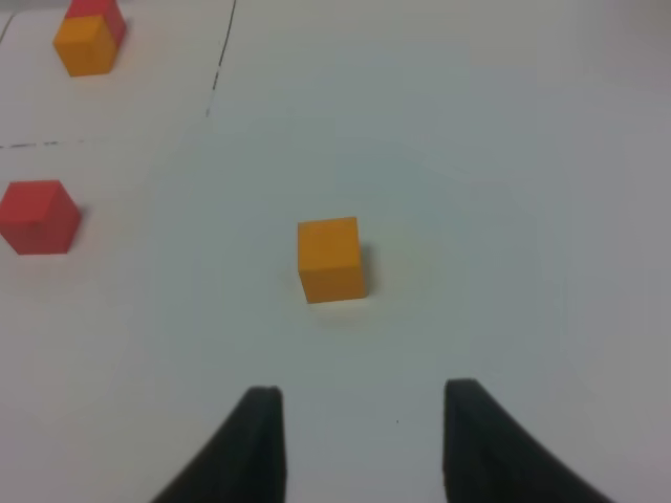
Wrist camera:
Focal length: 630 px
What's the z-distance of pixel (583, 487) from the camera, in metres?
0.082 m
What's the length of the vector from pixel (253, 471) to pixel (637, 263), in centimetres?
38.3 cm
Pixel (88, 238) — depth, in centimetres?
48.3 cm
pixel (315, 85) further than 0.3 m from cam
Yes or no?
Yes
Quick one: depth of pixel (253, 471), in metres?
0.090 m
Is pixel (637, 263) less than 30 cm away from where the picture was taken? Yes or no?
No
